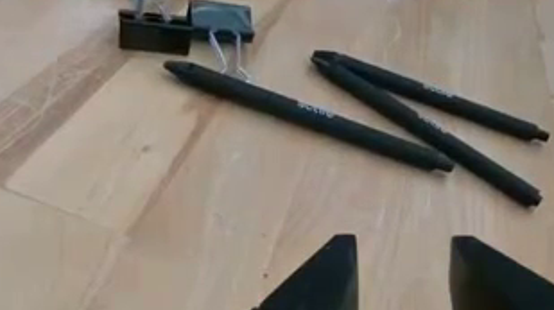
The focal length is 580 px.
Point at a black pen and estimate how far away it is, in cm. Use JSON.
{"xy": [203, 77], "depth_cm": 26.6}
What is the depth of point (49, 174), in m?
0.204
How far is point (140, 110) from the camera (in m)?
0.246
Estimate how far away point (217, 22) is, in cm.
29.7
